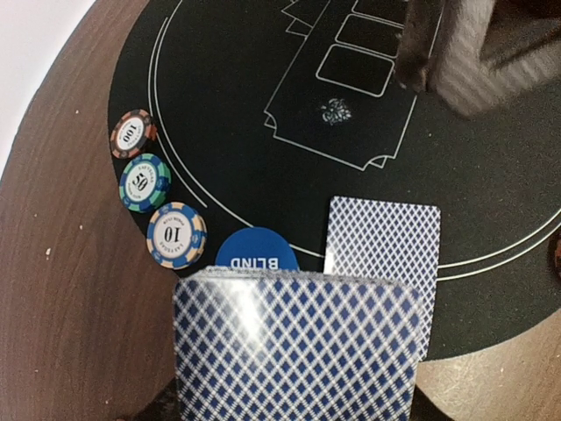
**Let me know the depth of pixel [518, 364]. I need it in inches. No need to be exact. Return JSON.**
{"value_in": 5}

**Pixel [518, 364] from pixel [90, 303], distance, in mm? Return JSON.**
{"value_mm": 302}

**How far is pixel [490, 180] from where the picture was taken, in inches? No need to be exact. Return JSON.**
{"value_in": 6}

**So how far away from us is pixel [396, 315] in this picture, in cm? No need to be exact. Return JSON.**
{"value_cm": 6}

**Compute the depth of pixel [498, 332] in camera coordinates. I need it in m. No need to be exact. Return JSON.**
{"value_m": 0.13}

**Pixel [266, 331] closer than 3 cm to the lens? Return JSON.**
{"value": false}

